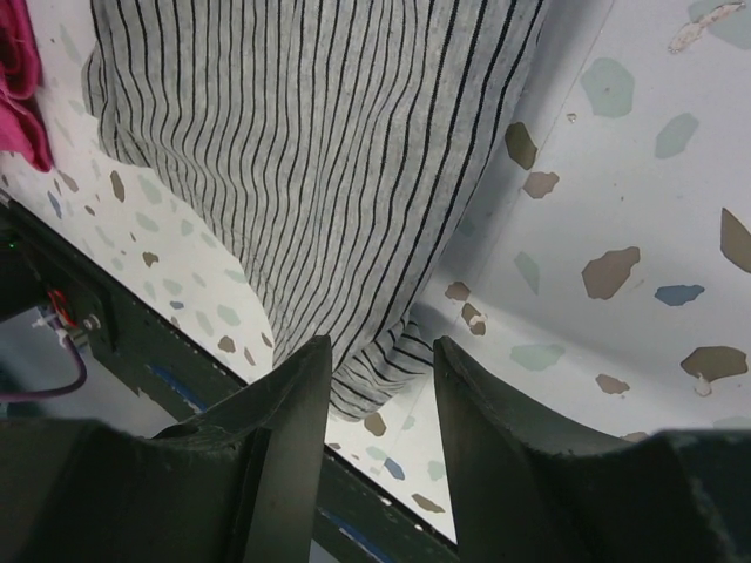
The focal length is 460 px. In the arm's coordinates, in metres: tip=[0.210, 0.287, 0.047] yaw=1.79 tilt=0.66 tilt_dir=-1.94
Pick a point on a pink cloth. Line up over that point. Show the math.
Pink cloth: at (21, 129)
Going straight down, the gripper lands at: (404, 321)
Offset right in the image ≈ -0.274 m
Offset up in the image ≈ 0.035 m
Image right, in the arm's axes = (cos(yaw), sin(yaw)) = (cos(1.79), sin(1.79)) = (-0.217, 0.976)
Image up, in the arm's axes = (-sin(yaw), cos(yaw)) = (-0.976, -0.217)
Move = offset right × image right + offset up × image up = -0.274 × (-0.217, 0.976) + 0.035 × (-0.976, -0.217) = (0.025, -0.275) m
Goal = tip + move = (0.210, 0.287) + (0.025, -0.275) = (0.235, 0.012) m
Length of the move = √(0.025² + (-0.275)²) = 0.276 m
Lined up to begin with (within 0.02 m)? 0.276 ≥ 0.02, so no
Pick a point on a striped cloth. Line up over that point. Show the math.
Striped cloth: at (324, 129)
Going straight down, the gripper lands at: (404, 321)
Offset right in the image ≈ -0.041 m
Offset up in the image ≈ 0.058 m
Image right, in the arm's axes = (cos(yaw), sin(yaw)) = (cos(1.79), sin(1.79)) = (-0.217, 0.976)
Image up, in the arm's axes = (-sin(yaw), cos(yaw)) = (-0.976, -0.217)
Move = offset right × image right + offset up × image up = -0.041 × (-0.217, 0.976) + 0.058 × (-0.976, -0.217) = (-0.048, -0.053) m
Goal = tip + move = (0.210, 0.287) + (-0.048, -0.053) = (0.162, 0.234) m
Length of the move = √((-0.048)² + (-0.053)²) = 0.072 m
Lined up to begin with (within 0.02 m)? 0.072 ≥ 0.02, so no
